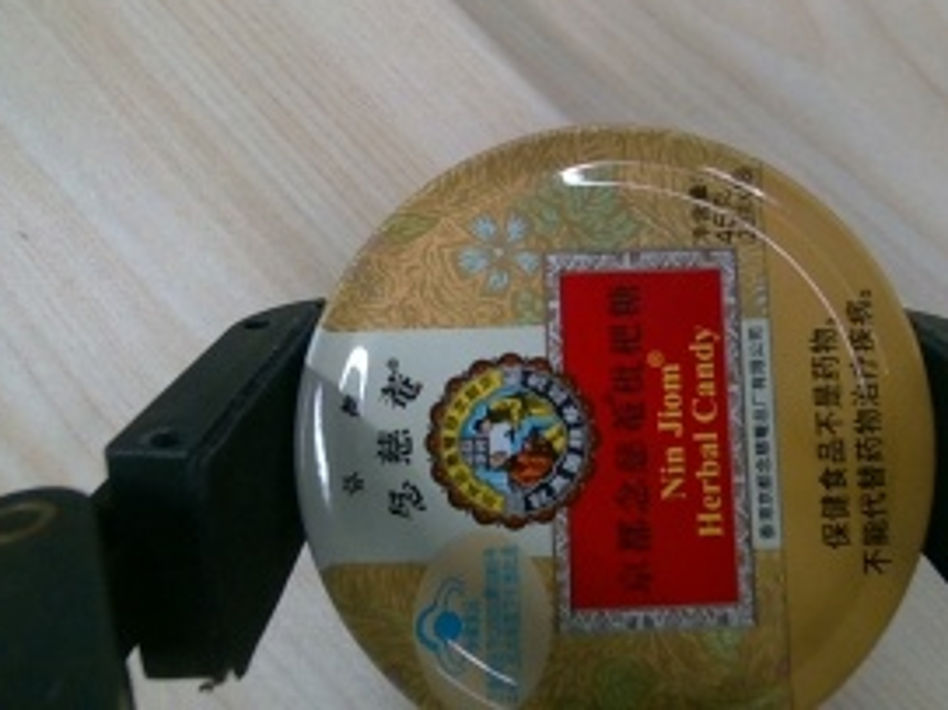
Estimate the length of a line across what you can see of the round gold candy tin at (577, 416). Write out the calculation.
True size ~ 6.0 cm
Edges: (302, 416), (928, 416)
Size in pixels = 928 - 302 = 626 px
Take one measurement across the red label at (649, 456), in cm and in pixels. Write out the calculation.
True size ~ 3.1 cm
Edges: (641, 272), (656, 607)
Size in pixels = sqrt((656 - 641)**2 + (607 - 272)**2) = 335 px
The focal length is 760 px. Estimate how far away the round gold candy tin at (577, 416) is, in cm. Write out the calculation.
Distance = focal length * true size / size in pixels = 760 * 6.0 / 626 = 7.3 cm
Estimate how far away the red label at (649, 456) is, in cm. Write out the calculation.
Distance = focal length * true size / size in pixels = 760 * 3.1 / 335 = 7.0 cm
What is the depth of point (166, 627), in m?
0.064
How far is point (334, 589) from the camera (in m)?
0.070
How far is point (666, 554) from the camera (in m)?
0.071
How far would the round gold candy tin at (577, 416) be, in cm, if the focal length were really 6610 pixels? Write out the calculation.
Distance = focal length * true size / size in pixels = 6610 * 6.0 / 626 = 63.4 cm
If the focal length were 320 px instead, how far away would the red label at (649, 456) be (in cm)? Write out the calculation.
Distance = focal length * true size / size in pixels = 320 * 3.1 / 335 = 3.0 cm
